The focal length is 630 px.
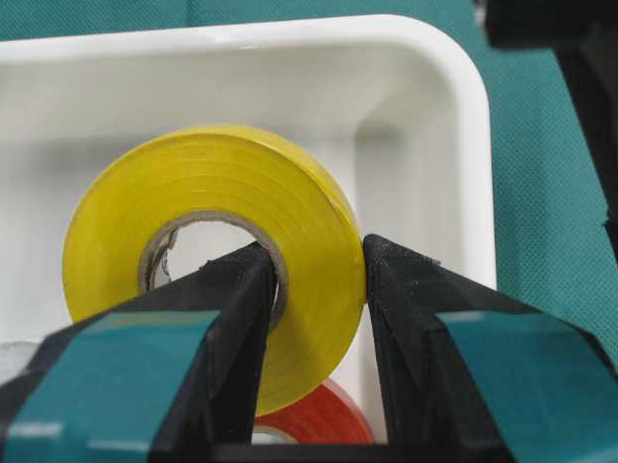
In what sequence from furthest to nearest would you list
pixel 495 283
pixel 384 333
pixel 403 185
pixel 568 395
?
pixel 403 185, pixel 495 283, pixel 384 333, pixel 568 395

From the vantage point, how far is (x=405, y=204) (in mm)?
216

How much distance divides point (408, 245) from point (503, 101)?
60mm

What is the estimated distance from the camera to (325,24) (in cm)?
18.3

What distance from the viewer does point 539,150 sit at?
0.215 meters

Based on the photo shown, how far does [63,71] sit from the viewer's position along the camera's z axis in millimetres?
196

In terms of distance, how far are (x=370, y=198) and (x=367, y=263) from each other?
0.070m

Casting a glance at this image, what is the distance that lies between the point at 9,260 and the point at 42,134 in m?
0.048

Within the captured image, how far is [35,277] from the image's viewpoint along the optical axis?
0.757 ft

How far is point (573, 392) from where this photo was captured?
7.3 centimetres

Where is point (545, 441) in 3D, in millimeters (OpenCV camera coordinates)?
(26, 23, 69)

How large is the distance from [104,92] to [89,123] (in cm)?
2.3

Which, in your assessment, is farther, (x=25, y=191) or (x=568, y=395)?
(x=25, y=191)

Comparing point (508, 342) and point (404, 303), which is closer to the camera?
point (508, 342)

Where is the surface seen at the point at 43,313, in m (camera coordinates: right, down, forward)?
(-0.097, 0.030, 0.229)

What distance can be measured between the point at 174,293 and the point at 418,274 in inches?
1.91

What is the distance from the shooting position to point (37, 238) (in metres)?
0.232

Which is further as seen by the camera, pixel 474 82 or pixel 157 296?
pixel 474 82

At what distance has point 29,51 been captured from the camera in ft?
0.633

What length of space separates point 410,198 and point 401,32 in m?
0.058

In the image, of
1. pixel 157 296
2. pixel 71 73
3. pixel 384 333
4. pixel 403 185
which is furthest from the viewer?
pixel 403 185

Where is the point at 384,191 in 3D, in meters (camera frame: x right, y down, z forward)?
(0.026, -0.014, 0.218)

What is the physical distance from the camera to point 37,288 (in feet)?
0.755
